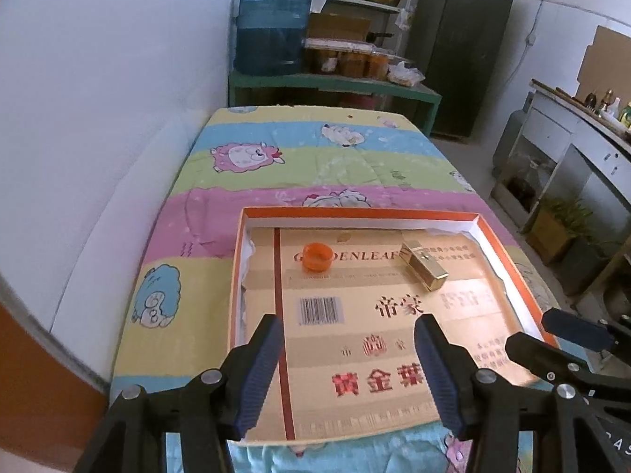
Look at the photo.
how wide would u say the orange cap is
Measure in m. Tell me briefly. Just about 0.030 meters.
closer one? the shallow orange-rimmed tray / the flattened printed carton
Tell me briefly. Going with the flattened printed carton.
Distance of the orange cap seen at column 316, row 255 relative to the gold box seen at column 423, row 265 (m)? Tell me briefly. Just about 0.109 meters.
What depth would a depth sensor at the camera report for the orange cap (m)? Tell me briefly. Maybe 0.288 meters.
